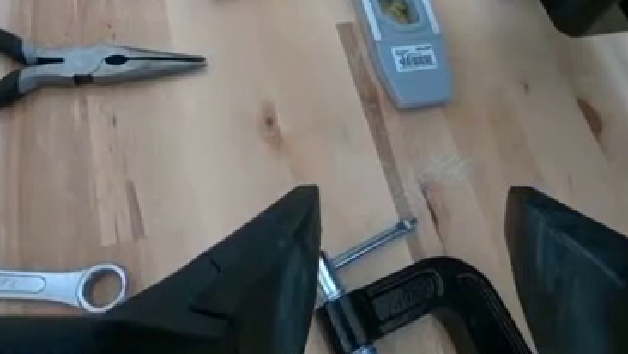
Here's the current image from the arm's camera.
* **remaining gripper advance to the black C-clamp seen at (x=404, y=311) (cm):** 10.0
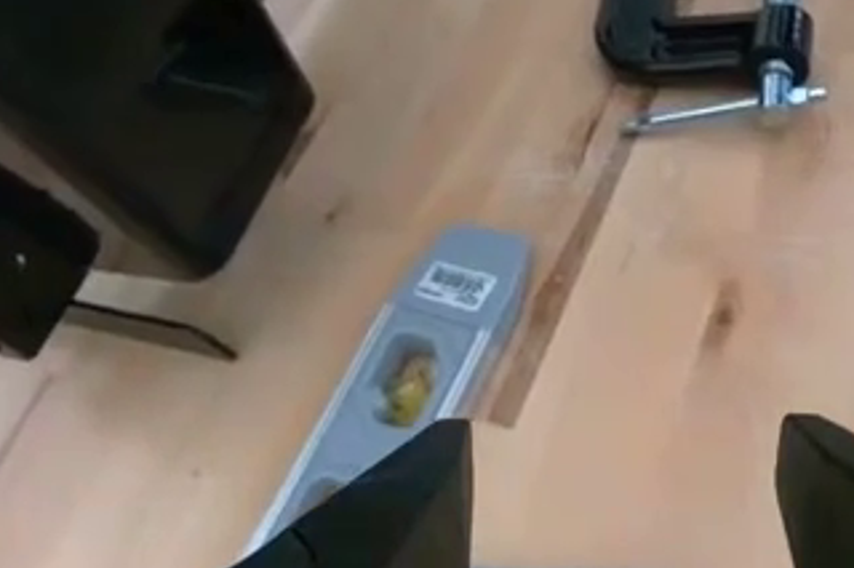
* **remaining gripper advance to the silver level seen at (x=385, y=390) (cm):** 14.8
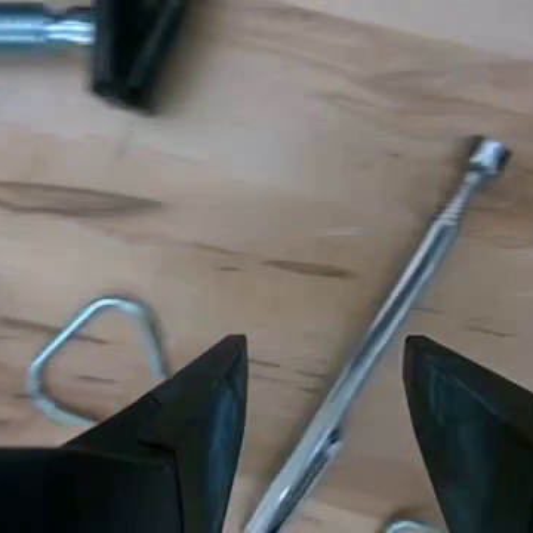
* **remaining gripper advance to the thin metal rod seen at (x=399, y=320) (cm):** 2.4
